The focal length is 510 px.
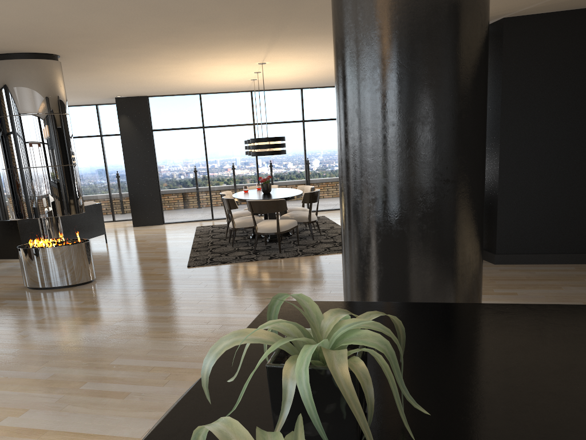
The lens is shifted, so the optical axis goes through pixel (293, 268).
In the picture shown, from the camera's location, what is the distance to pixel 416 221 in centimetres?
243

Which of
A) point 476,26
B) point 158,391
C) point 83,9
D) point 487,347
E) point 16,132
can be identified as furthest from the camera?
point 16,132

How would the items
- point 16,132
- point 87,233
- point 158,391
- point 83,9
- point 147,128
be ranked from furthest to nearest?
point 147,128
point 87,233
point 16,132
point 83,9
point 158,391

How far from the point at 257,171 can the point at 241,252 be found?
4.12 meters

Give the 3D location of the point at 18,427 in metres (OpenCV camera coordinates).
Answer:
(-1.67, 0.96, 3.07)

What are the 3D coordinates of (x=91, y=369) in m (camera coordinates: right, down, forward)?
(-1.53, 0.77, 3.84)

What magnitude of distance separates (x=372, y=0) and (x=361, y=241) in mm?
1076

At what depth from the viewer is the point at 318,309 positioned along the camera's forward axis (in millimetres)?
885

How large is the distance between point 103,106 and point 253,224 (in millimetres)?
6478

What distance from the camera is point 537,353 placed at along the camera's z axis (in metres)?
1.14

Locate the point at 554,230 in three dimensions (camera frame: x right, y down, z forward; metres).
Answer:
(3.03, -0.44, 5.84)

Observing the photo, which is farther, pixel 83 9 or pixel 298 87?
pixel 298 87

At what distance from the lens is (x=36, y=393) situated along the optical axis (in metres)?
3.50

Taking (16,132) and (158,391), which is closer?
(158,391)

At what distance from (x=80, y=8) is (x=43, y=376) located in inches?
116

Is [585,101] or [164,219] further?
[164,219]

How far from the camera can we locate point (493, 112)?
19.1 feet

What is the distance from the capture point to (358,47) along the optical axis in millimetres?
2281

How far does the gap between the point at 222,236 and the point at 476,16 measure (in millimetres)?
7157

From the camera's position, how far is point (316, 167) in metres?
11.5

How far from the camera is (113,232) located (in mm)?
10556

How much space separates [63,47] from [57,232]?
217 centimetres

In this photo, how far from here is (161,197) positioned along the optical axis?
11175 millimetres
